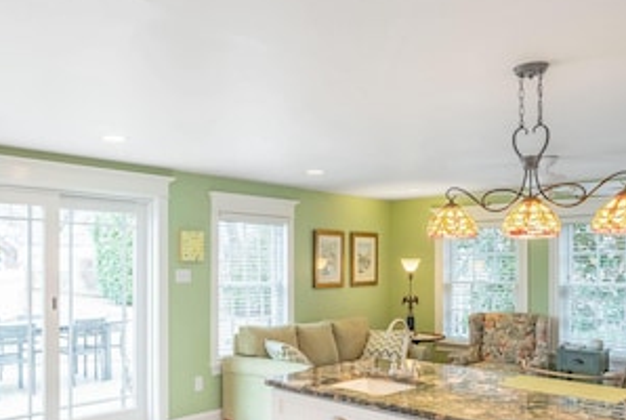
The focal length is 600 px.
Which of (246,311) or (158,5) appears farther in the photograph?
(246,311)

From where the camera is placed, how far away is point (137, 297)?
4791mm

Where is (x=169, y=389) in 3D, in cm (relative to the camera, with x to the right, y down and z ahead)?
(-120, 150, 472)

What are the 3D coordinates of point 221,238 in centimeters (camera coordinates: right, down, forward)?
(-85, 27, 536)

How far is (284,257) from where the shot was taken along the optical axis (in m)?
6.00

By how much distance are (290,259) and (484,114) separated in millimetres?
3031

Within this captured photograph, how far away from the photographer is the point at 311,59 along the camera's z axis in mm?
2462

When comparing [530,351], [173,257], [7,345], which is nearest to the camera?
[7,345]

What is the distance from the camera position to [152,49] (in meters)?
2.29

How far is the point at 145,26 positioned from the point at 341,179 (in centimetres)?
374

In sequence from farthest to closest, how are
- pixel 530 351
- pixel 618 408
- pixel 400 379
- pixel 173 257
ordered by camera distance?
pixel 530 351 → pixel 173 257 → pixel 400 379 → pixel 618 408

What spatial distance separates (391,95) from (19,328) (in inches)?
117

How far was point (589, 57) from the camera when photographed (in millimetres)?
2533

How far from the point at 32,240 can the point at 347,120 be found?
7.80 feet

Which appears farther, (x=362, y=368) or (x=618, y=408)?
(x=362, y=368)

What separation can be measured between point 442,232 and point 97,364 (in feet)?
9.81

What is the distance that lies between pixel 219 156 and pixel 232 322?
5.76 ft

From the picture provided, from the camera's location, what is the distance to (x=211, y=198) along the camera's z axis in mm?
5243

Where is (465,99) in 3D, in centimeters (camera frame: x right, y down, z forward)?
(72, -52, 311)

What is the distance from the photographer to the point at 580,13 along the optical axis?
211cm

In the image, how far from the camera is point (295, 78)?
2.70m

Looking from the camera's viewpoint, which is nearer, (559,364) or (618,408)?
(618,408)

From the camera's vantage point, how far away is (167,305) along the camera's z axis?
15.6 ft
